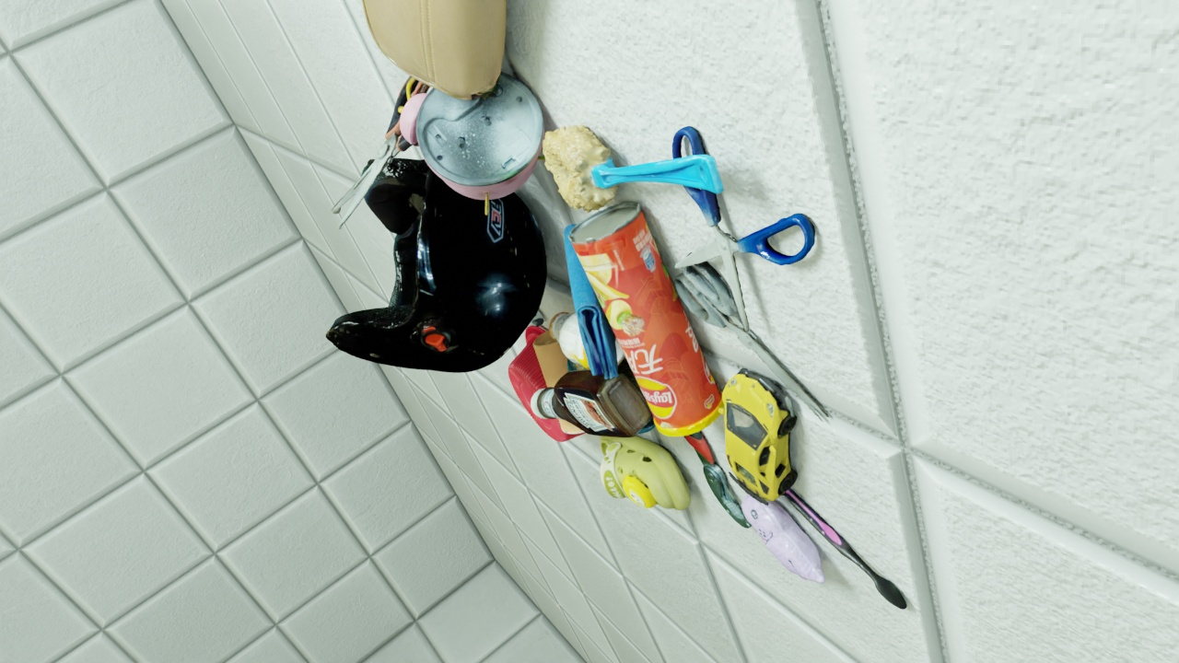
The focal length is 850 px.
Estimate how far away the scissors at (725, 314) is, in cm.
71.3
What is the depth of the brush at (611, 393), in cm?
99.0
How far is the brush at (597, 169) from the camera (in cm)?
66.8
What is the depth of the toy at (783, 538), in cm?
85.0
